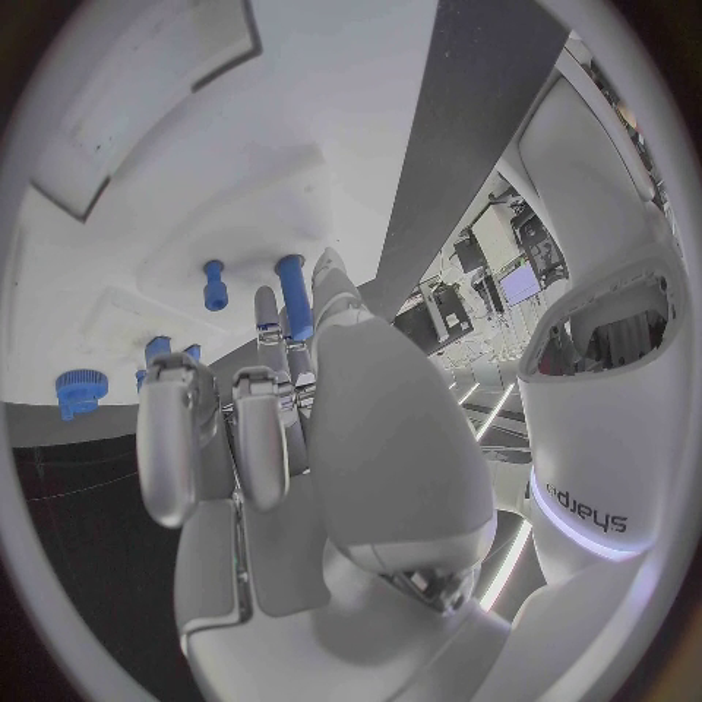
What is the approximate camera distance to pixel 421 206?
0.15 m

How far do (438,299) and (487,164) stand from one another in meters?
1.31

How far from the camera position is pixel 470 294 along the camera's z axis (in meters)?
2.48

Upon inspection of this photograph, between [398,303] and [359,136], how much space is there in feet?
1.20

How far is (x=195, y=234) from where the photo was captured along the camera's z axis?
0.07 m

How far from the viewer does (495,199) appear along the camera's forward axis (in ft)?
4.53

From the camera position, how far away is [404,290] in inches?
14.06

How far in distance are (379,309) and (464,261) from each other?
7.213 feet

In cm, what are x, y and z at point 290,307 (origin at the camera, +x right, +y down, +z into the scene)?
(-3.3, -2.1, 11.8)

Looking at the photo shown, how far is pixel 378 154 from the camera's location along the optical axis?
0.275ft

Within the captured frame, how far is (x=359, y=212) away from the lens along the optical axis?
0.396ft

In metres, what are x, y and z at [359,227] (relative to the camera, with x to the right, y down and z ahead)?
(0.011, -0.074, 0.135)

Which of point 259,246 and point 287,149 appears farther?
point 259,246

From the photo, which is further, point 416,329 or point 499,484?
point 416,329

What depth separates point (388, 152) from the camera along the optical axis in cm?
8.5

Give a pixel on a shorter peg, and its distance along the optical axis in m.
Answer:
[215, 281], 0.090 m

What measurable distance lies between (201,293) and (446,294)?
58.68 inches

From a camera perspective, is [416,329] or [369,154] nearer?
[369,154]
